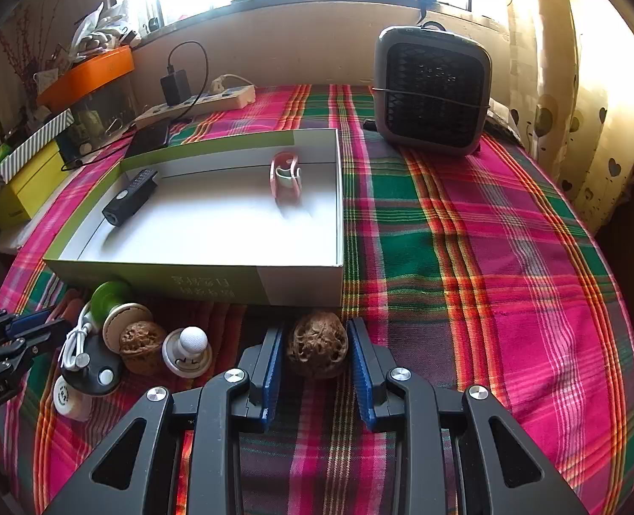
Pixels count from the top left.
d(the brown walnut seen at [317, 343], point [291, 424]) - 4 cm.
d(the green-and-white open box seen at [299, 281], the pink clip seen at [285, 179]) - 10 cm.
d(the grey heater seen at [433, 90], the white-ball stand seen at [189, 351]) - 27 cm.
